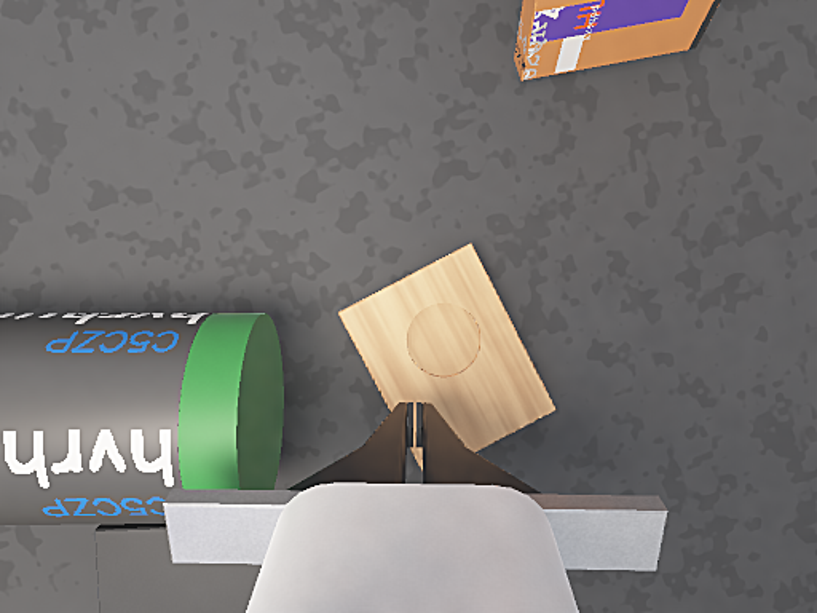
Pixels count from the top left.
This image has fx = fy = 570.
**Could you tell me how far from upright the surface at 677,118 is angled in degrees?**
90 degrees

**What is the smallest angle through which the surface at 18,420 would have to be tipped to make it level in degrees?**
12 degrees

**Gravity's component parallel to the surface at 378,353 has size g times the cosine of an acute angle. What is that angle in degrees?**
90 degrees

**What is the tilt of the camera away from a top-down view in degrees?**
3 degrees

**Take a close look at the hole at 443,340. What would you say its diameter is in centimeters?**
2.7 centimeters

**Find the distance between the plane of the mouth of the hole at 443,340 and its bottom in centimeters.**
0.3 centimeters

